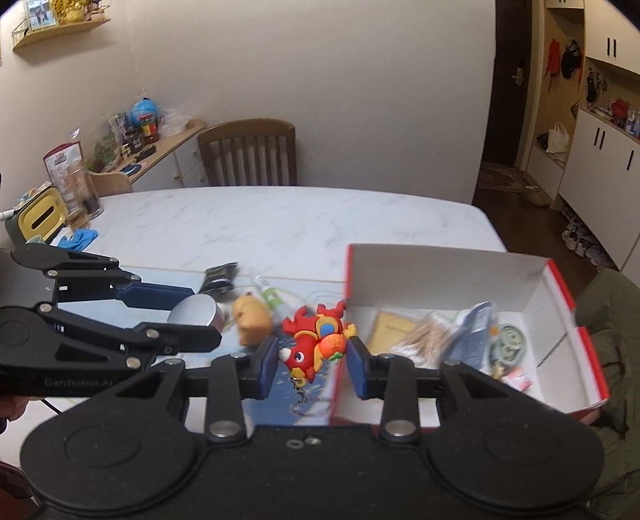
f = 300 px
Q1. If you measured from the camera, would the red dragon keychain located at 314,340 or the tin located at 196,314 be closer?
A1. The red dragon keychain is nearer.

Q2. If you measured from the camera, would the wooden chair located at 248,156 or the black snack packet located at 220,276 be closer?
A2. The black snack packet is nearer.

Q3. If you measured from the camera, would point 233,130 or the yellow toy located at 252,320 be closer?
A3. The yellow toy located at 252,320 is nearer.

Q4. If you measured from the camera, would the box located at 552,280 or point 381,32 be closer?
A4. The box located at 552,280 is nearer.

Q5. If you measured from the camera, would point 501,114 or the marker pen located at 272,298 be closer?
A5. The marker pen located at 272,298 is nearer.

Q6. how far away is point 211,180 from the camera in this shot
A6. About 128.9cm from the camera.

